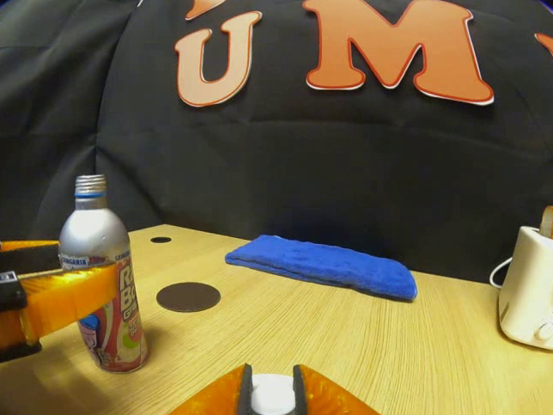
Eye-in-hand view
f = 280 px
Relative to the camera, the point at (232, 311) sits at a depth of 33.5 cm.
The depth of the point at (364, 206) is 52.4 cm.
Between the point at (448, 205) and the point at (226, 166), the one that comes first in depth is the point at (448, 205).
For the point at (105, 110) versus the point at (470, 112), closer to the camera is the point at (470, 112).
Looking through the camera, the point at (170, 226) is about 78.8 cm away.
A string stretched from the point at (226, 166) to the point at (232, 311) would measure 42.0 cm.
